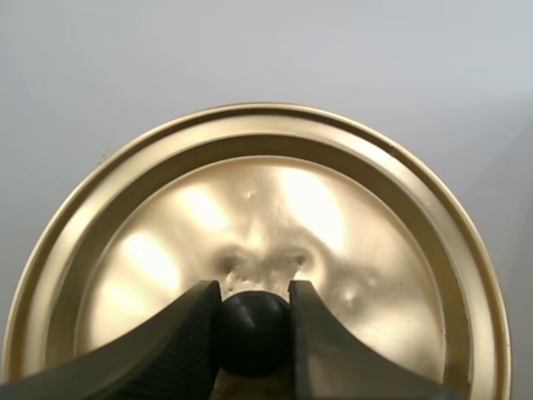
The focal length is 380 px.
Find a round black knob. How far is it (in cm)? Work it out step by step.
Pixel: (251, 328)
Edges: (251, 291), (251, 376)
Apparent size = 376 − 291 = 85 px
Real size ≈ 2.5 cm
Distance = focal length × real size ÷ apparent size = 380 × 2.5 ÷ 85 = 11.2 cm
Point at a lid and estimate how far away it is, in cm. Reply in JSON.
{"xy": [251, 197], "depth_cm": 15.3}
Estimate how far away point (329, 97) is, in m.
0.502
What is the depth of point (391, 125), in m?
0.541
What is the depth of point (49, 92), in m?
0.385
